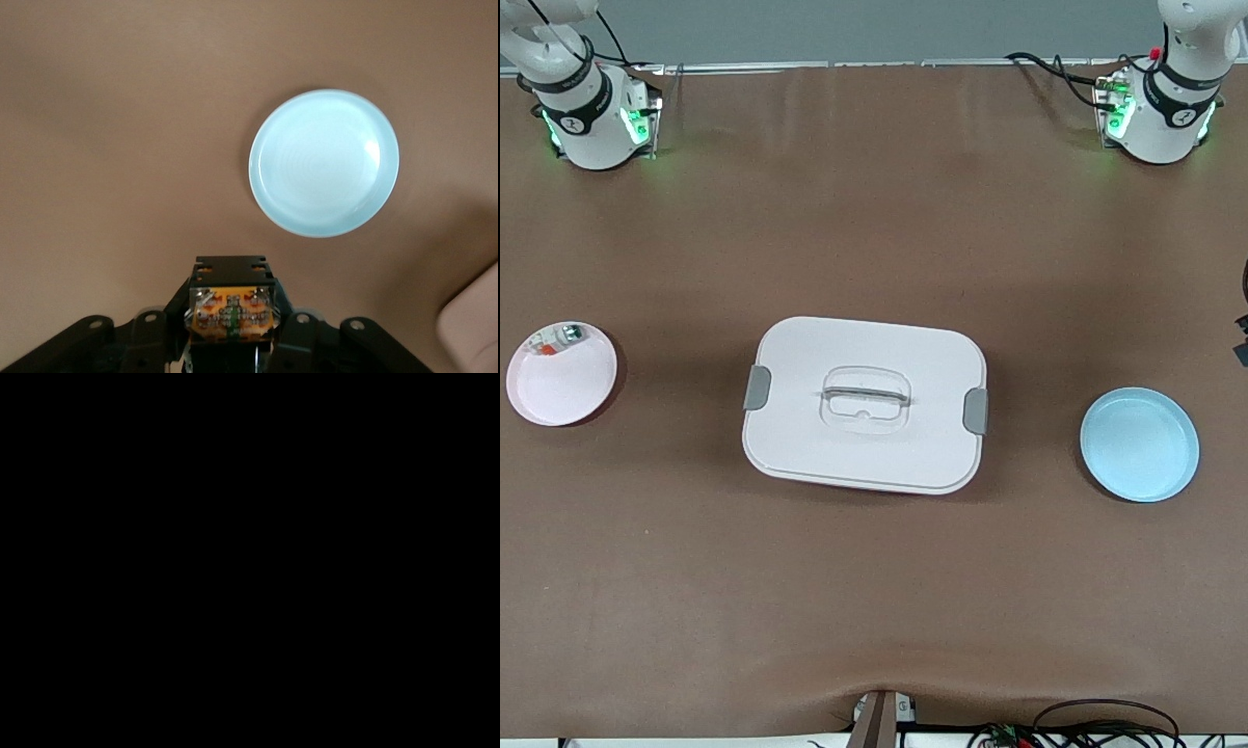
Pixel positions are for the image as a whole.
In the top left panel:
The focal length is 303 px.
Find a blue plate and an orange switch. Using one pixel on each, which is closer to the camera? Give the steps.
Blue plate: pixel (323, 162), depth ≈ 38.8 cm
Orange switch: pixel (233, 311), depth ≈ 12.1 cm
Depths: 12.1 < 38.8
Answer: orange switch
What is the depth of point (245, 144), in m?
0.387
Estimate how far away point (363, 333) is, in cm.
10.5
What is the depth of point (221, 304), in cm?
12.2
